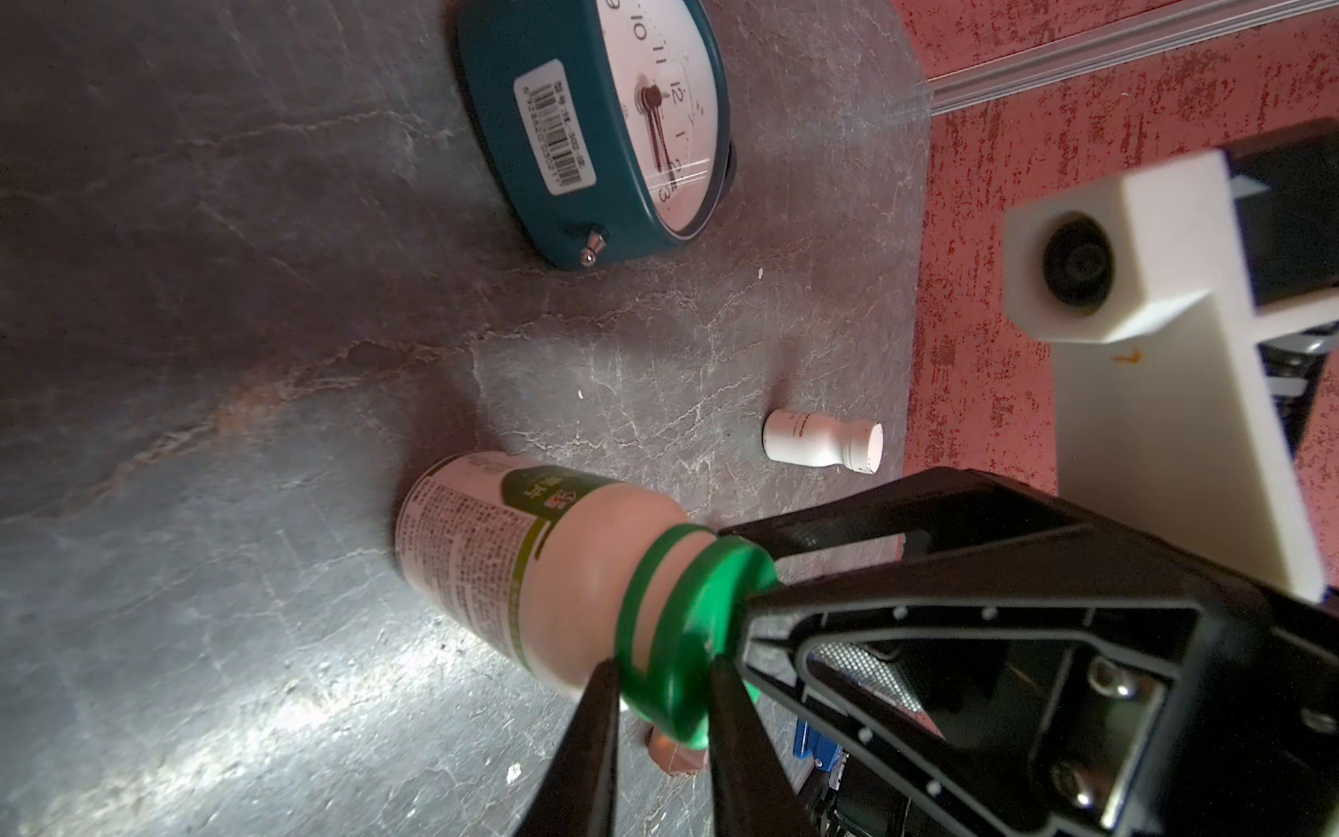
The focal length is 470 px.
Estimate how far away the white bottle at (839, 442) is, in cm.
30.0
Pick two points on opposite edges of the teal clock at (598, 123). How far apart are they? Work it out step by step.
True size ≈ 9.1 cm
Endpoints: (483, 140), (728, 105)
Apparent size = √((728 − 483)² + (140 − 105)²) = 247 px
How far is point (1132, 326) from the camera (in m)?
0.094
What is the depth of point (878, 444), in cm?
30.4
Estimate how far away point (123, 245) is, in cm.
10.1
